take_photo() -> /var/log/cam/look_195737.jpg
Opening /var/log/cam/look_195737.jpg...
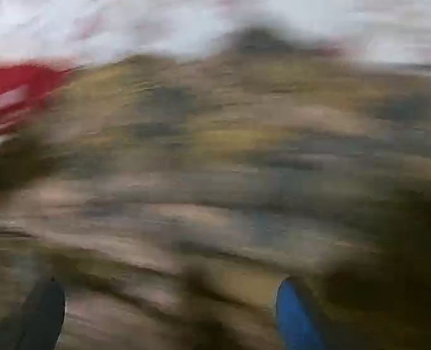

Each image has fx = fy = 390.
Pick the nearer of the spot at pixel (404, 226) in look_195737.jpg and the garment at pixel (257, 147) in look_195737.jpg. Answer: the spot at pixel (404, 226) in look_195737.jpg
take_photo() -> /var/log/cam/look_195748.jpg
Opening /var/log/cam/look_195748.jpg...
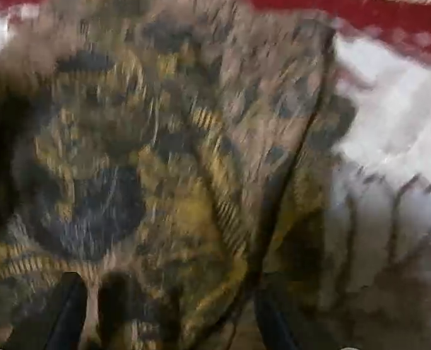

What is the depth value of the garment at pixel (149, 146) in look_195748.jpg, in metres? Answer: 0.170 m
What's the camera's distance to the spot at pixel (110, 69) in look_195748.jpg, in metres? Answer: 0.201 m
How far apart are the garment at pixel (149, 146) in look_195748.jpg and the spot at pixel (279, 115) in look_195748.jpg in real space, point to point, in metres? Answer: 0.058 m
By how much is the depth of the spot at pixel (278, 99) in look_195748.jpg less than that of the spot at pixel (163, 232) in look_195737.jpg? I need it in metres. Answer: 0.028 m
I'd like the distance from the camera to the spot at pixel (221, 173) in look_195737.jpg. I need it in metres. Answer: 0.235 m
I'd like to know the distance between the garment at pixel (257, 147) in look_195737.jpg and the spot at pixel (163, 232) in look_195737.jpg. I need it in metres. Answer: 0.091 m
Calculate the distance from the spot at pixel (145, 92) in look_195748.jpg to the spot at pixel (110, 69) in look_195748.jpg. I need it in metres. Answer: 0.030 m
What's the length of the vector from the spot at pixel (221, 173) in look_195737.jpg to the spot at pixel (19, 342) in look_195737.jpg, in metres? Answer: 0.172 m
